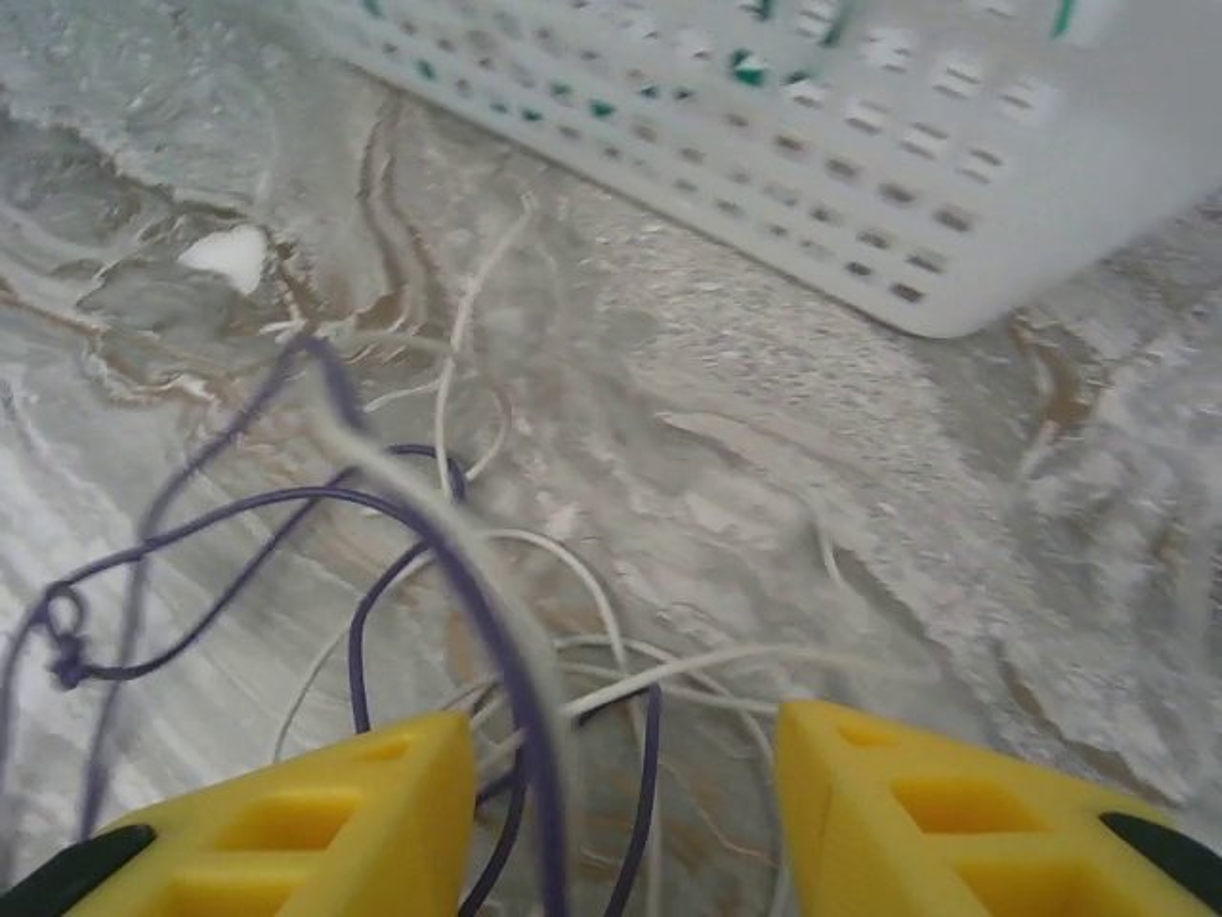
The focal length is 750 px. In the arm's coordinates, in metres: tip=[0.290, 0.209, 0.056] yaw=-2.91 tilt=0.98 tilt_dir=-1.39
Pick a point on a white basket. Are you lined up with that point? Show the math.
White basket: pixel (930, 157)
Spot straight below the gripper: (608, 784)
Gap right in the picture ≈ 0.050 m
Gap up in the picture ≈ 0.084 m
Picture right, in the arm's axes = (cos(yaw), sin(yaw)) = (cos(-2.91), sin(-2.91)) = (-0.973, -0.230)
Picture up, in the arm's axes = (-sin(yaw), cos(yaw)) = (0.230, -0.973)
Move = gap right × picture right + gap up × picture up = 0.050 × (-0.973, -0.230) + 0.084 × (0.230, -0.973) = (-0.029, -0.093) m
Target = tip + move = (0.290, 0.209) + (-0.029, -0.093) = (0.261, 0.116) m
Length of the move = √((-0.029)² + (-0.093)²) = 0.097 m
Lined up (within 0.02 m)? 0.097 ≥ 0.02, so no
